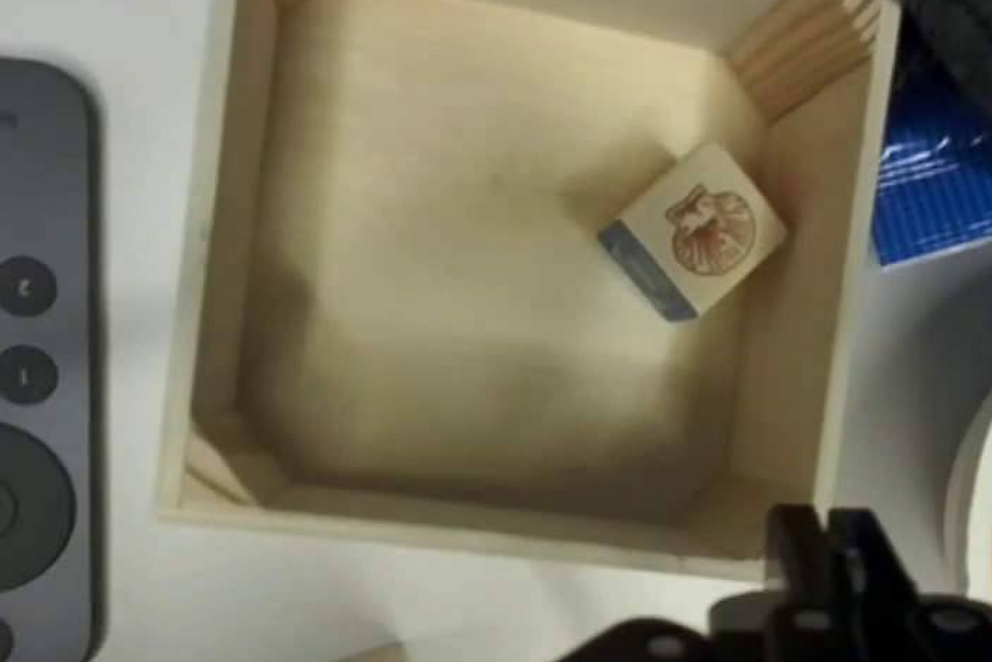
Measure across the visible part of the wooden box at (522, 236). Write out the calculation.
Real size: about 13.0 cm
Edges: (193, 203), (860, 271)
Size in pixels = sqrt((860 - 193)^2 + (271 - 203)^2) = 670 px
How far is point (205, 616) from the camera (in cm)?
24.8
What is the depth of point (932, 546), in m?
0.291
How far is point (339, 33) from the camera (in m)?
0.244
